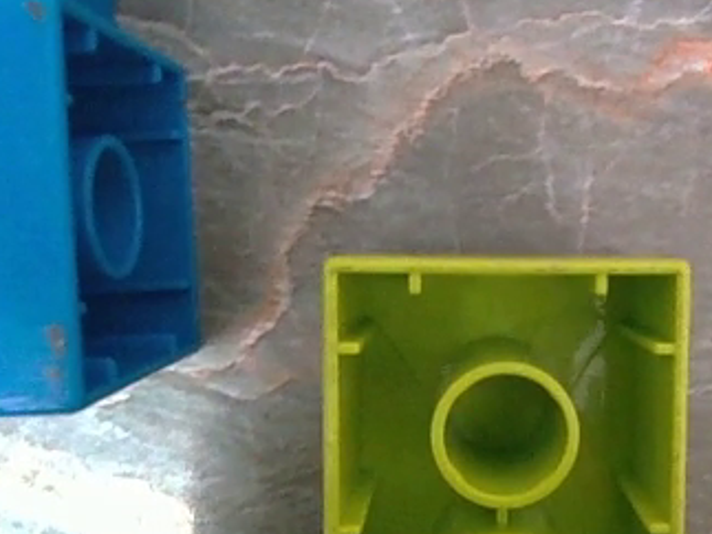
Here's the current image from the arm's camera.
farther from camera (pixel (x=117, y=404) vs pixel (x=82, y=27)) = pixel (x=117, y=404)
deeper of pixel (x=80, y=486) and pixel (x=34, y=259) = pixel (x=80, y=486)
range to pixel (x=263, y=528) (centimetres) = 10
